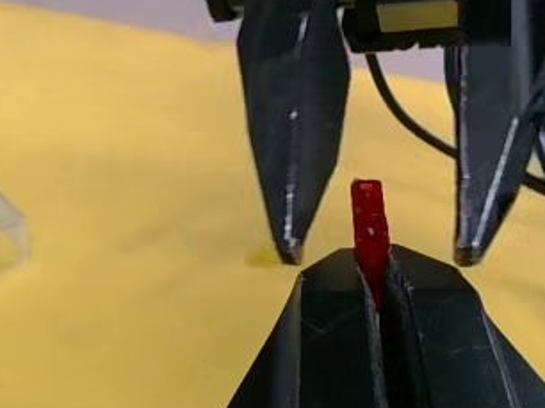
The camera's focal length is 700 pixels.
**Question:** Straight-line distance, the surface at (x=182, y=266) to the surface at (x=275, y=211)?
[1] 0.115 m [2] 0.212 m
**Answer:** [2]

**Question:** Distance, the surface at (x=73, y=316) to the small red fuse at (x=367, y=218)?
[1] 0.064 m [2] 0.117 m [3] 0.215 m
**Answer:** [3]

**Question:** How much distance separates the camera from the small red fuse at (x=367, y=218)?
[1] 0.093 m [2] 0.407 m [3] 0.851 m [4] 0.195 m
**Answer:** [1]

**Question:** What distance is the surface at (x=73, y=316) from the camera at?
[1] 0.283 m [2] 0.133 m [3] 0.599 m [4] 0.063 m
**Answer:** [1]

**Question:** I want to know how far the surface at (x=182, y=266) is from the camera.
[1] 0.314 m [2] 1.425 m [3] 0.669 m [4] 3.036 m
**Answer:** [1]

**Question:** Estimate how far the surface at (x=490, y=375) lies from the surface at (x=81, y=303) in the physical scene.
[1] 0.245 m [2] 0.059 m [3] 0.120 m
**Answer:** [1]

**Question:** Assess if the surface at (x=162, y=310) is at a larger distance from the camera than the surface at (x=351, y=16).
[1] Yes [2] No
**Answer:** [1]

